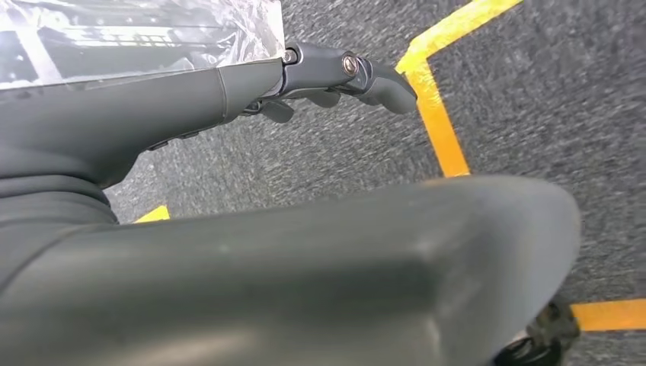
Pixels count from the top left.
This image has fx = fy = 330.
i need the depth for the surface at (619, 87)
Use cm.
33.8 cm
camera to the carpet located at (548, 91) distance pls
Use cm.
37.0 cm
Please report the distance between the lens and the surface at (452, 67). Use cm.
41.9 cm
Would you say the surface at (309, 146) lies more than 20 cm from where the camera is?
yes
